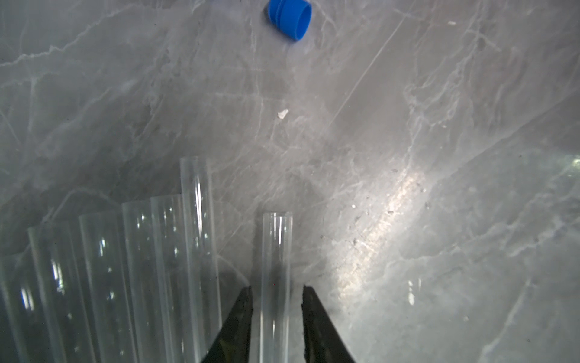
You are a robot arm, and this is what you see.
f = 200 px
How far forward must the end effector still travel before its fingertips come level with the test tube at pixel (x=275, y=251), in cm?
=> 2.1cm
